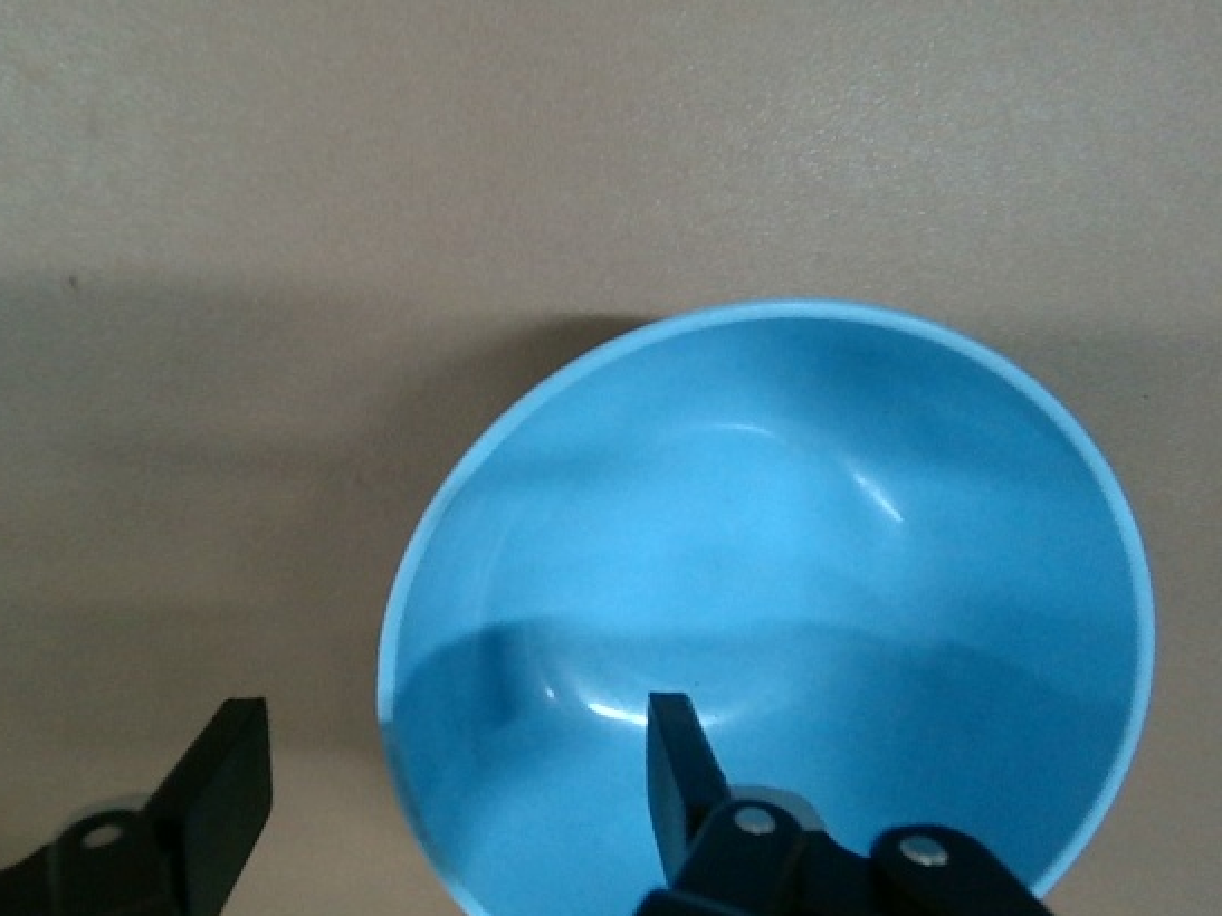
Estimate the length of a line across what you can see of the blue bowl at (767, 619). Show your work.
Real span ~ 13.1 cm
Opposite edges: (381, 640), (1149, 579)
Span in pixels = sqrt((1149 - 381)**2 + (640 - 579)**2) = 770 px
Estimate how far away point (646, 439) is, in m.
0.185
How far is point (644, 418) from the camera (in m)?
0.183
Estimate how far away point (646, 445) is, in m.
0.186
